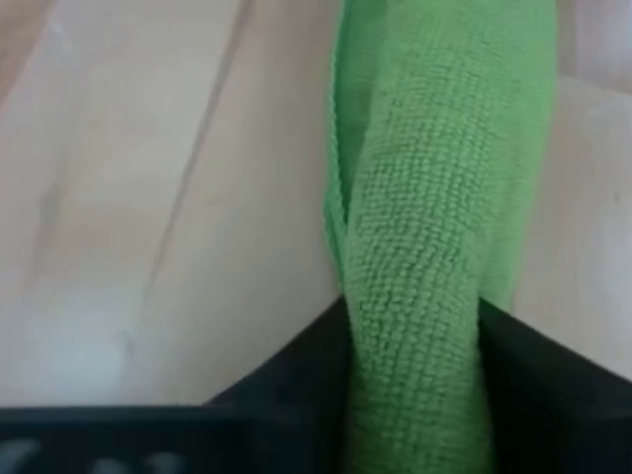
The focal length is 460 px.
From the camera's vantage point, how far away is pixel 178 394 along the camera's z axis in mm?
96

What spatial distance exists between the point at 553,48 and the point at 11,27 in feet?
0.457

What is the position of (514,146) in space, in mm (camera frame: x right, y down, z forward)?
(52, -24, 114)

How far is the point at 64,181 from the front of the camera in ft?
0.338

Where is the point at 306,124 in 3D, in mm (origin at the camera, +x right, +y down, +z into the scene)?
(-2, -28, 114)

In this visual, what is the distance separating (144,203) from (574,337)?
0.109 meters

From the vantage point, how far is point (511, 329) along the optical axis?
8.0cm

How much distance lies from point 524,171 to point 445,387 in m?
0.065

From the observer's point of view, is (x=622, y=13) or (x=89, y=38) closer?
(x=89, y=38)

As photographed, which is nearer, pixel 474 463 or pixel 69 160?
pixel 474 463

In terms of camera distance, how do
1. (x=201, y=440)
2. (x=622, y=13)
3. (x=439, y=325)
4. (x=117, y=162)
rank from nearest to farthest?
1. (x=201, y=440)
2. (x=439, y=325)
3. (x=117, y=162)
4. (x=622, y=13)

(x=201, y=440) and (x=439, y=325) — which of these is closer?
(x=201, y=440)

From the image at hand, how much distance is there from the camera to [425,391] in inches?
3.26

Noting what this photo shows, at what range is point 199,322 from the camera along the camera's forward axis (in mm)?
100

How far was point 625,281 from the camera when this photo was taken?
11.8 centimetres

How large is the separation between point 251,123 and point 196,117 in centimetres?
1.3

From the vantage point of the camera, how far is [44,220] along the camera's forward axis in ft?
0.330

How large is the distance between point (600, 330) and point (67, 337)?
0.125m

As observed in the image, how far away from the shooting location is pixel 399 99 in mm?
107

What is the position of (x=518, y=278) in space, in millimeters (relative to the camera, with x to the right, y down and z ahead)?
(52, 11, 113)

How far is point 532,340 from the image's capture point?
0.075 meters

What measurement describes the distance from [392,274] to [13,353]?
75 millimetres

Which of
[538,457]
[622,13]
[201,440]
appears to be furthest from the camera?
[622,13]
